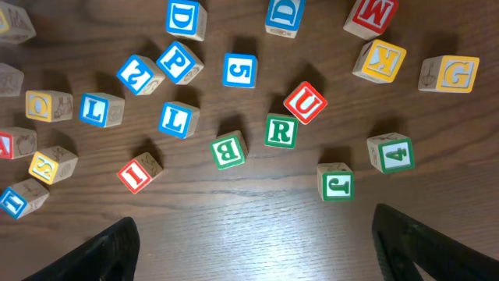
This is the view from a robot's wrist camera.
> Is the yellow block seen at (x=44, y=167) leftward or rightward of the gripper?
left
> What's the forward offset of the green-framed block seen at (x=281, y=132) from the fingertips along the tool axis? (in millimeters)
approx. 154 mm
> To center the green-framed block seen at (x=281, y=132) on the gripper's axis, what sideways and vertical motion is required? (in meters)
right 0.033 m, down 0.025 m
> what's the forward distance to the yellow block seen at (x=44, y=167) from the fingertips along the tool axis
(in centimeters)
approx. 17.0 cm
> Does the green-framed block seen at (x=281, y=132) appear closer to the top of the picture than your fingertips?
yes
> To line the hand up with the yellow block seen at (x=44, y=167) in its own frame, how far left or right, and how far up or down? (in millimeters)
left 229 mm, down 75 mm
